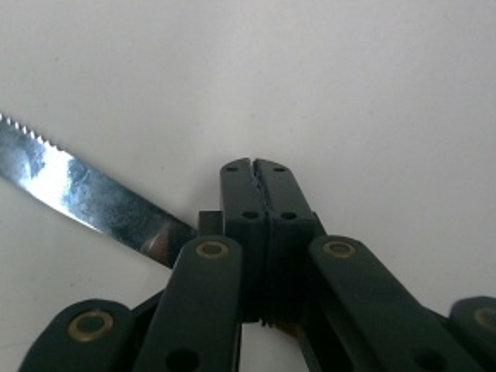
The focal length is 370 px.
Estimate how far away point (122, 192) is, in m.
0.107
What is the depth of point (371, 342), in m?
0.053
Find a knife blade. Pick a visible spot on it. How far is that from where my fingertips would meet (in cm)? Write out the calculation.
Where the fingertips would meet: at (259, 212), depth ≈ 11.2 cm
Knife blade: at (42, 177), depth ≈ 10.6 cm
Ahead = object depth - fingertip depth = 10.6 - 11.2 = -0.6 cm
Right of the fingertips ≈ -6.2 cm
Down from the fingertips ≈ -1.0 cm
Straight-line distance = √(ahead² + right² + down²) = √((-0.6)² + (-6.2)² + (-1.0)²) = 6.3 cm
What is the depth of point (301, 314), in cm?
8.2
